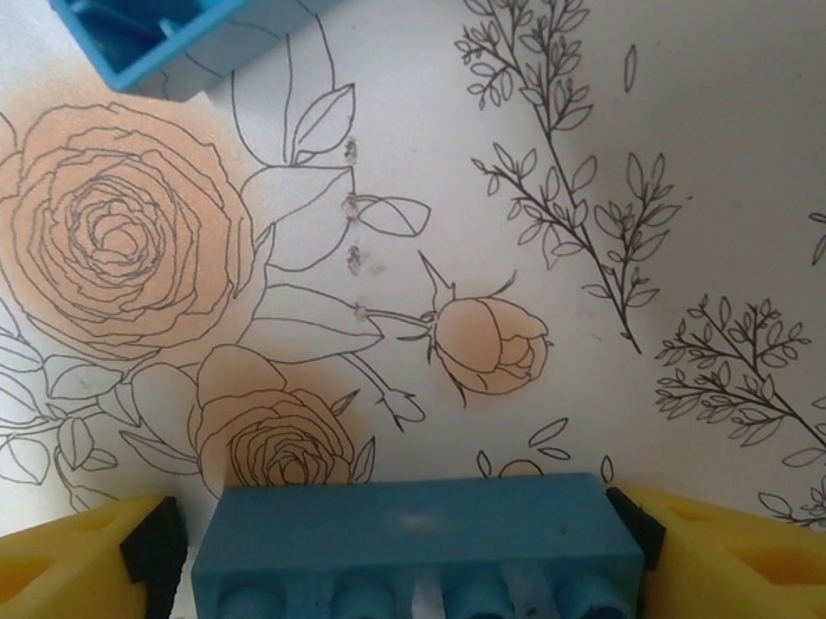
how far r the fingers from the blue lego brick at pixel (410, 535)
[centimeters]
1.5
